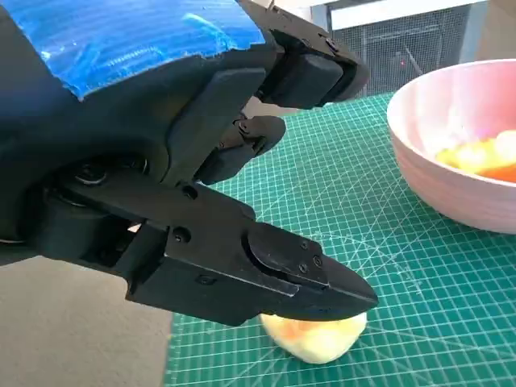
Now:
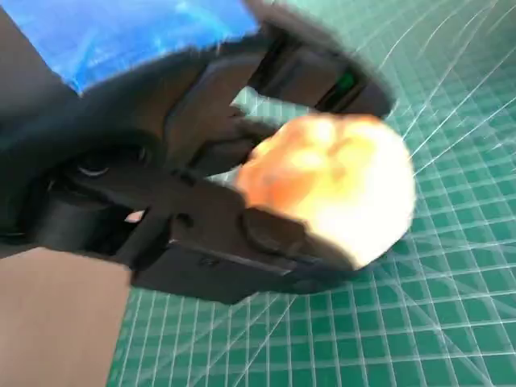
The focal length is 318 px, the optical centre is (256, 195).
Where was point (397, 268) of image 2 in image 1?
[364, 353]
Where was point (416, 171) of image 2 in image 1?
hidden
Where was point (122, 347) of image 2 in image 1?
out of view
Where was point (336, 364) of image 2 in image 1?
out of view
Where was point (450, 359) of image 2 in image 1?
out of view
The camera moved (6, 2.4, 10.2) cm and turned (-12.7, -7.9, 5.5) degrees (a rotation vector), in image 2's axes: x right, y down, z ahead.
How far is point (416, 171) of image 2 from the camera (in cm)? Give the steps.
Match in image 1: hidden, so can't triangulate
Depth by eye ≈ 15.1 cm
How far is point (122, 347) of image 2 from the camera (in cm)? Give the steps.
Match in image 1: out of view, so can't triangulate
Depth by eye ≈ 16.3 cm
